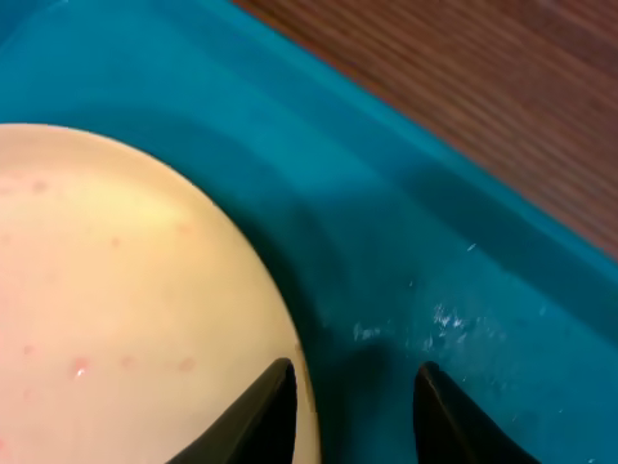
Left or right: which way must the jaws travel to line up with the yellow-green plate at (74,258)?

Left.

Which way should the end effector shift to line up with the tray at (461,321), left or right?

Right.

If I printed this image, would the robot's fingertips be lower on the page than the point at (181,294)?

Yes.

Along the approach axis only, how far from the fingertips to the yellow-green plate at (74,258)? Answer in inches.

1.9 in.

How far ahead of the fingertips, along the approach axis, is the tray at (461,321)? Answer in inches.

1.3 in.

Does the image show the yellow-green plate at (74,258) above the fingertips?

Yes.

